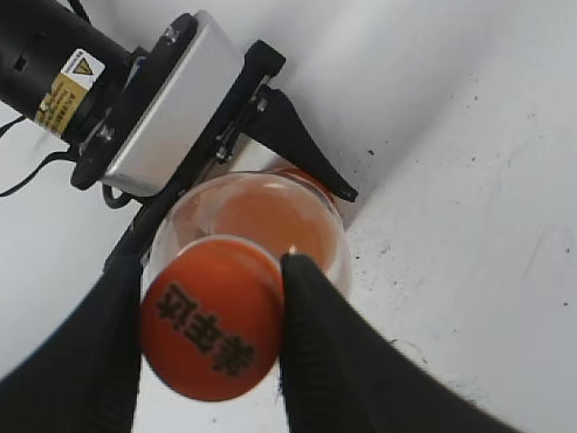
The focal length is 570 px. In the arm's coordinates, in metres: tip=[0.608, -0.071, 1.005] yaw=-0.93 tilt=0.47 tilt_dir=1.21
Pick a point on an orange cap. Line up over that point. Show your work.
Orange cap: at (212, 309)
Going straight down, the gripper lands at: (213, 303)
Gap right in the image ≈ 0.003 m
Gap up in the image ≈ 0.002 m
Image right, in the arm's axes = (cos(yaw), sin(yaw)) = (cos(-0.93), sin(-0.93)) = (0.598, -0.802)
Image up, in the arm's axes = (-sin(yaw), cos(yaw)) = (0.802, 0.598)
Move = gap right × image right + gap up × image up = 0.003 × (0.598, -0.802) + 0.002 × (0.802, 0.598) = (0.003, -0.001) m
Goal = tip + move = (0.608, -0.071) + (0.003, -0.001) = (0.611, -0.072) m
Distance to move = √(0.003² + (-0.001)²) = 0.003 m
Lined up to begin with (within 0.02 m)? 0.003 < 0.02, so yes
